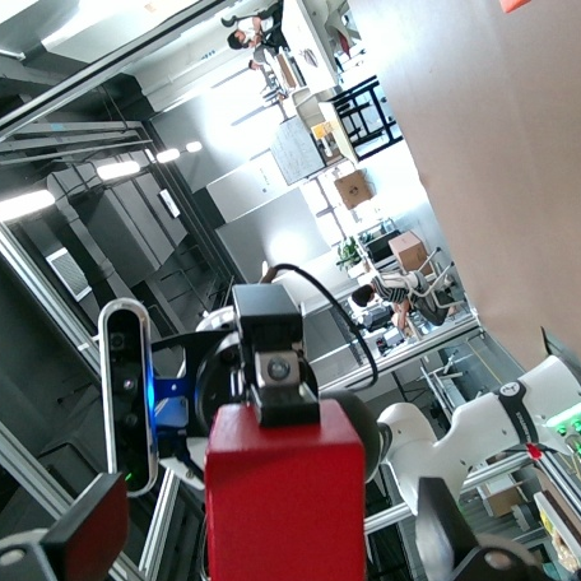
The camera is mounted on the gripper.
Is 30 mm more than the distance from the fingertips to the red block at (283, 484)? Yes.
